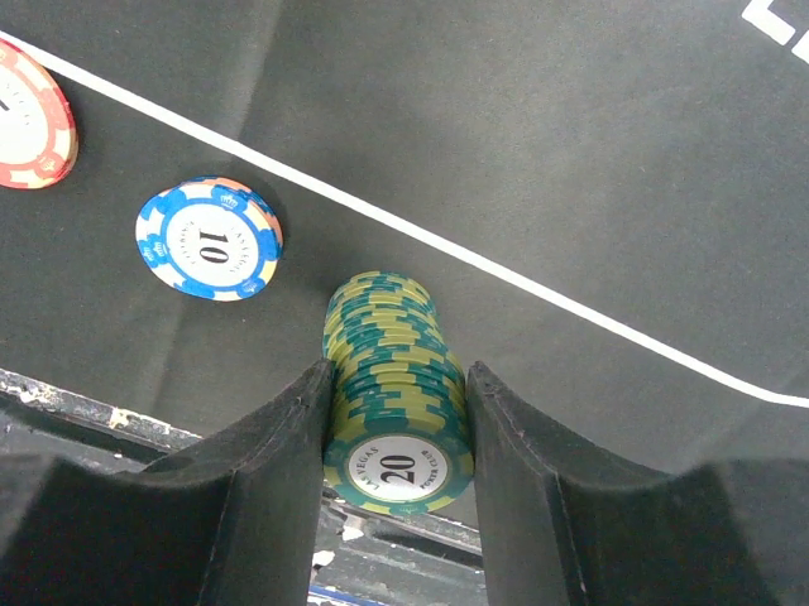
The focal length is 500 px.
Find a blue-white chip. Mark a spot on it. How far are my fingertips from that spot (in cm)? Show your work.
Where the fingertips would meet: at (400, 373), depth ≈ 14.9 cm
Blue-white chip: at (209, 236), depth ≈ 15.2 cm
Ahead = object depth − fingertip depth = 15.2 − 14.9 = 0.3 cm
Right of the fingertips ≈ -5.9 cm
Down from the fingertips ≈ -4.2 cm
Distance = √(ahead² + right² + down²) = √(0.3² + (-5.9)² + (-4.2)²) = 7.2 cm
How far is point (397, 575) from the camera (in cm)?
28.8
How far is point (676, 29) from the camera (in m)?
0.13
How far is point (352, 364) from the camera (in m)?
0.14
